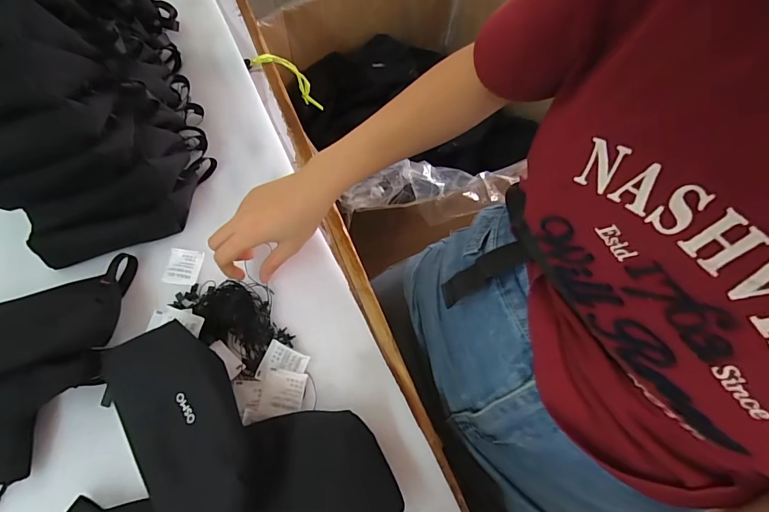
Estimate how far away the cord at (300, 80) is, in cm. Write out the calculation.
Edge pixels: (245, 59), (323, 108)
True size ≈ 15.1 cm
Apparent size = √((323 - 245)² + (108 - 59)²) = 92 px
Focal length ≈ 400 px
Depth = focal length × true size / apparent size = 400 × 15.1 / 92 = 65.7 cm
